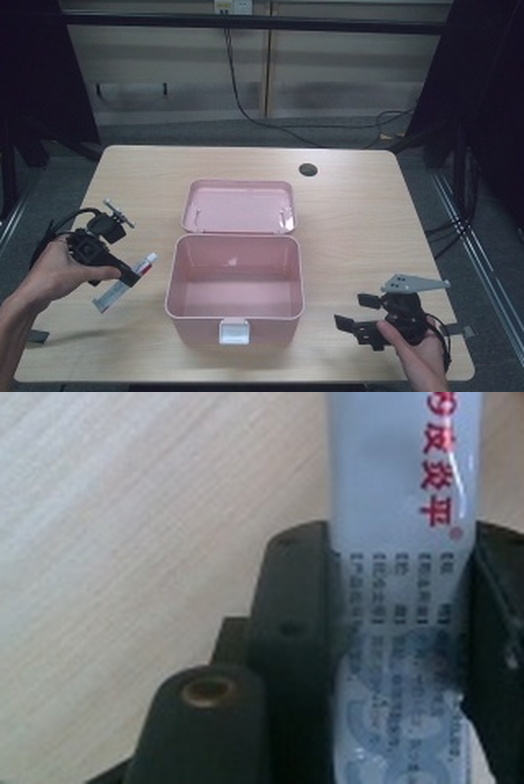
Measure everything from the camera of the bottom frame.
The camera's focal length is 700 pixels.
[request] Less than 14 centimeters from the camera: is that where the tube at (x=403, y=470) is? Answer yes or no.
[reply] Yes.
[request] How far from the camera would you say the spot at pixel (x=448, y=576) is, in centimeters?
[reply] About 9.4 centimeters.
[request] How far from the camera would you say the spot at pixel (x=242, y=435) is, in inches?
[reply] About 7.3 inches.
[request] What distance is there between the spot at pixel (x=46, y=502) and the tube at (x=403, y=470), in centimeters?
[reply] About 11.6 centimeters.
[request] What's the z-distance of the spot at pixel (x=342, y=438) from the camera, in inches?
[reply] About 3.6 inches.
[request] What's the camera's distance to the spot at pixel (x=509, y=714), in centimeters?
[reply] About 8.0 centimeters.
